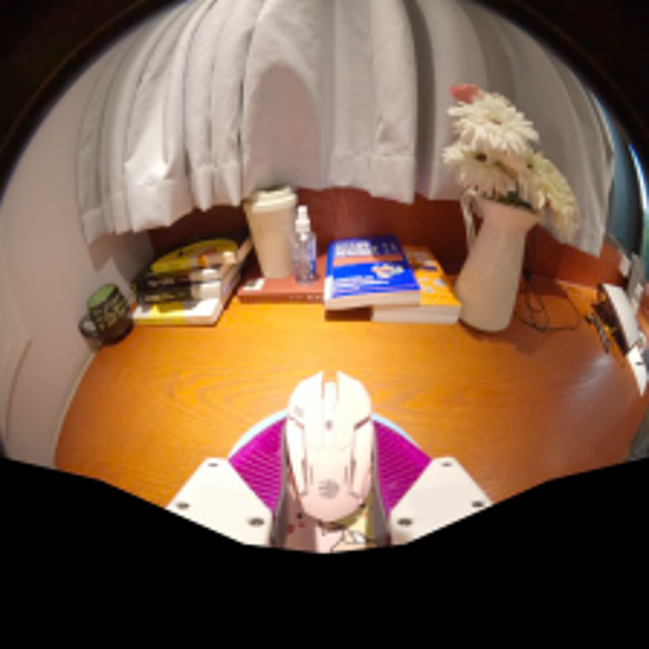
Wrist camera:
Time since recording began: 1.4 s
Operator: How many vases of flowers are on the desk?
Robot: There is one vase of flowers.
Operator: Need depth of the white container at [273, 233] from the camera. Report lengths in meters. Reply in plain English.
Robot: The white container at [273, 233] is at a depth of 0.398 metres.
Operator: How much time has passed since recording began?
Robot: 1.4 seconds have passed since recording began.
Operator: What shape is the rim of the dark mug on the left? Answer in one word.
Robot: Round
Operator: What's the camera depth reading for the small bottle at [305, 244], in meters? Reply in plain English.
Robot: In camera coordinates, the small bottle at [305, 244] has a depth of 0.392 metres.
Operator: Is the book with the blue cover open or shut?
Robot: Shut
